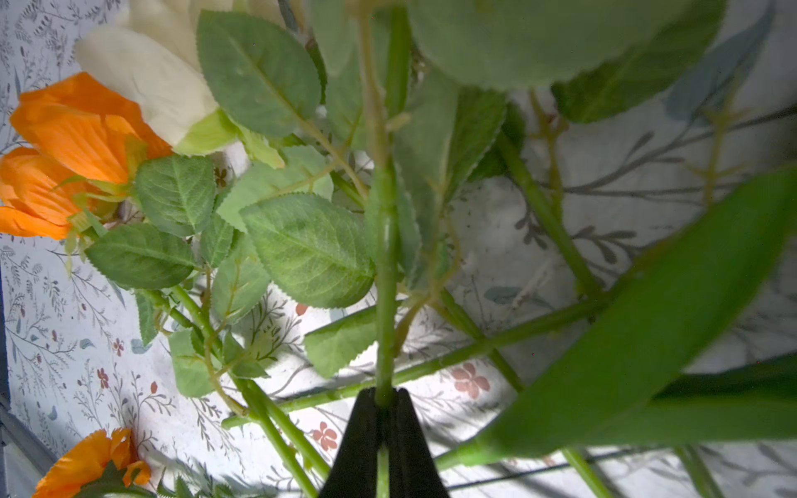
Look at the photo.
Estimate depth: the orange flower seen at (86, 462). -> About 8.0 in.
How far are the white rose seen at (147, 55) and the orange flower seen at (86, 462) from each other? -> I get 10.6 in.
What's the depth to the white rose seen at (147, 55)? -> The depth is 4.2 in.
